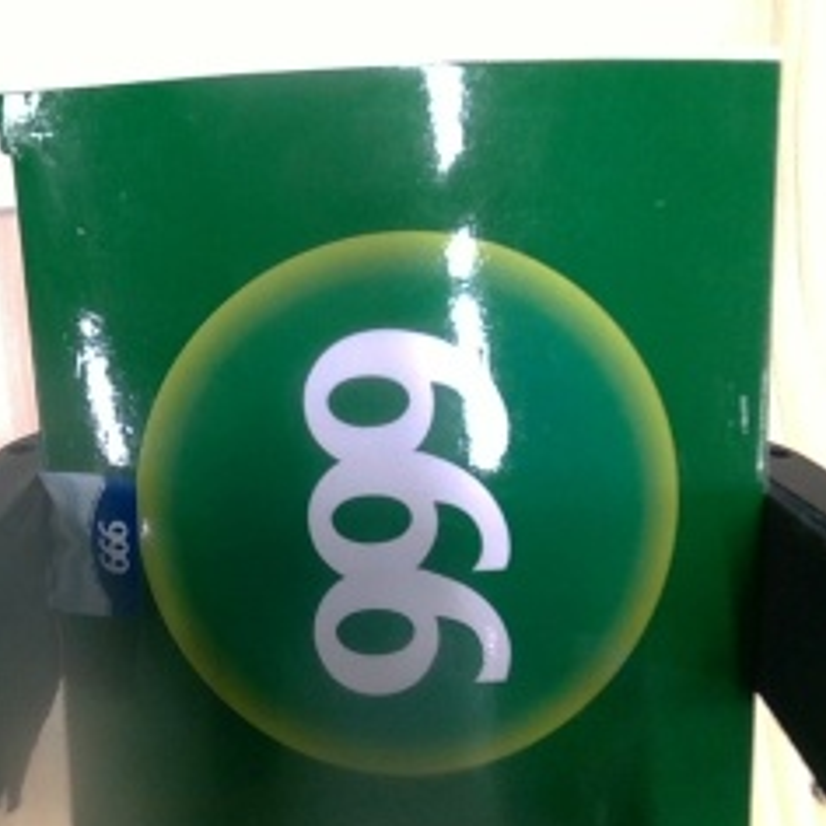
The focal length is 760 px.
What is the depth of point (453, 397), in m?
0.07
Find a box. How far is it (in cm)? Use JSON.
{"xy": [400, 264], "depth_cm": 7.3}
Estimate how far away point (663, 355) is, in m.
0.07
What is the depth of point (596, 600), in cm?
7.9
